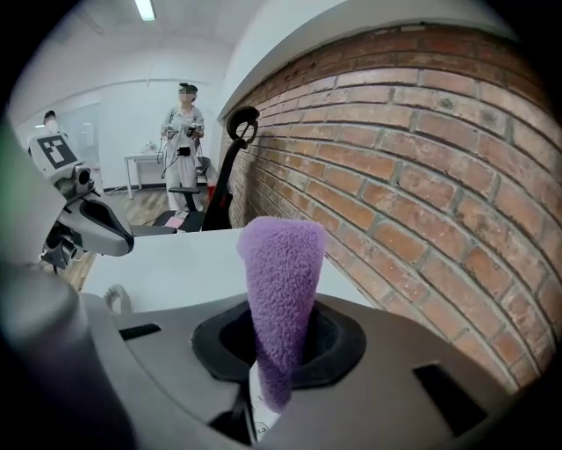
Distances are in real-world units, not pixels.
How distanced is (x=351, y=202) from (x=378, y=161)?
0.114m

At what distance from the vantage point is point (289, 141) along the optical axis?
48.7cm

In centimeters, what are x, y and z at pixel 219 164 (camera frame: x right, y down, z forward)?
(-120.0, -112.4, 227.3)

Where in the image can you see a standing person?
(182, 132)

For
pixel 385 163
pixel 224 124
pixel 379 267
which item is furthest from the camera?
pixel 224 124

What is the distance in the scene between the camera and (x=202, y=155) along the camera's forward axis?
2.305m

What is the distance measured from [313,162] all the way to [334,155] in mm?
81

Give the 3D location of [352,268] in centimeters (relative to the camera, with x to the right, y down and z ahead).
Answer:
(17.8, 11.5, 30.7)

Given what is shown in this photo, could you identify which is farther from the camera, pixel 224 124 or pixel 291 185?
pixel 224 124

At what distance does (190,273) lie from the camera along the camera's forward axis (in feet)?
0.751

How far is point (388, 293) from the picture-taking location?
227mm

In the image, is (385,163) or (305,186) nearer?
(385,163)

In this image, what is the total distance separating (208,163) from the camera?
7.767 feet

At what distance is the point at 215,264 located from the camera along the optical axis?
0.269m

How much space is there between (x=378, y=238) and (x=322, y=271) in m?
0.159

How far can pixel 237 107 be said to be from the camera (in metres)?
1.147

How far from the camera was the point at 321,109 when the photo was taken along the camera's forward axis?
33.5cm

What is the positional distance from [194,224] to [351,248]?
3.058 ft
